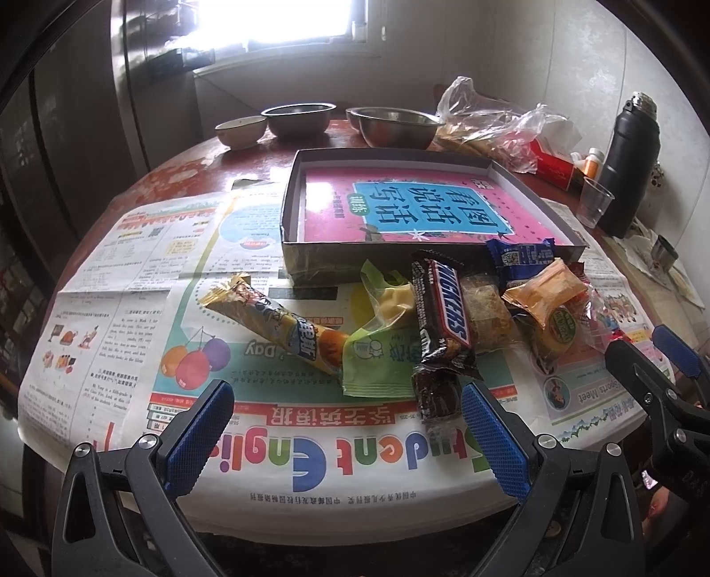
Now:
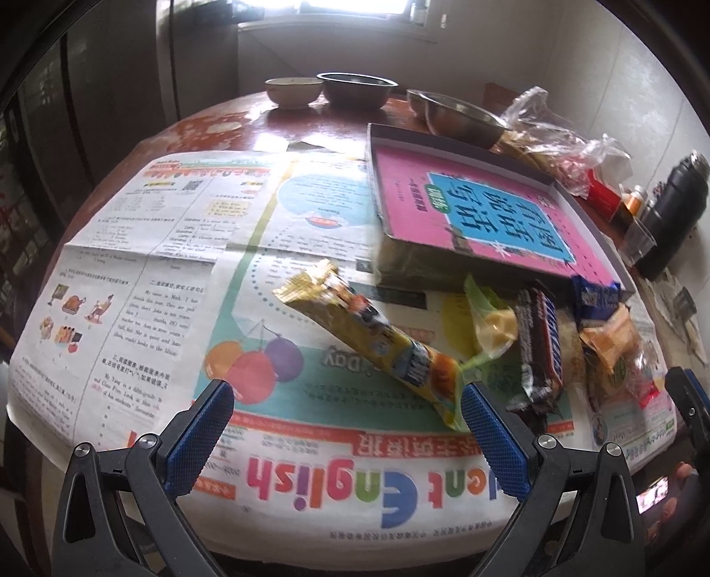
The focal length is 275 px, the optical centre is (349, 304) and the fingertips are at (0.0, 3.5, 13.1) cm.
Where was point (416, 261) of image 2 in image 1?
[314, 259]
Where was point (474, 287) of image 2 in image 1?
[375, 271]
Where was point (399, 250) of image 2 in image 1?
[296, 253]
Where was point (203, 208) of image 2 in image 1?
[163, 250]
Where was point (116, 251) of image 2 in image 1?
[98, 293]
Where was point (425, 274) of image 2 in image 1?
[328, 269]
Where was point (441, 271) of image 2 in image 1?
[342, 264]
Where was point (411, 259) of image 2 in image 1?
[309, 258]
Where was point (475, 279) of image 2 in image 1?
[375, 265]
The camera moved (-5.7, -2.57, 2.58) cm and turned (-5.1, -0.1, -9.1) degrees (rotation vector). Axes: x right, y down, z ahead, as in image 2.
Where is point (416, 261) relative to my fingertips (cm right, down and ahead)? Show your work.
Match in image 1: (314, 259)
Lens distortion: small
Without the rotation = (314, 259) rotated by (5.1, 0.1, 9.1) degrees = (323, 228)
Parallax in x = 323 - 416 = -93 px
Pixels from centre = 323 - 349 = -26 px
Depth = (focal length × move right - pixels from centre × move ahead) / parallax = (275 × (-5.7) - (-26) × 2.58) / (-93) = (-1567.5 - (-67.08)) / (-93) = -1500.42 / (-93) = 16.1 cm
Right of the camera = (x - centre x) × depth / focal length = (416 - 349) × 16.1 / 275 = 3.9 cm
Down from the camera = (y - centre y) × depth / focal length = (261 - 304) × 16.1 / 275 = -2.5 cm
Offset = (right, down, depth) - fingertips = (3.9, -2.5, 16.1) - (0.0, 3.5, 13.1) = (3.9, -6.0, 3.0) cm
Is that point where the fingertips would close? no
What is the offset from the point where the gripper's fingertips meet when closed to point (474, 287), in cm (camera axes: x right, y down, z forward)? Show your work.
Match in image 1: (375, 271)
Lens distortion: too large to triangulate
Depth ≈ 15.7 cm
Right of the camera ≈ 7.7 cm
Down from the camera ≈ -1.0 cm
Offset = (right, down, depth) - fingertips = (7.7, -1.0, 15.7) - (0.0, 3.5, 13.1) = (7.7, -4.5, 2.6) cm
Is that point where the fingertips would close? no
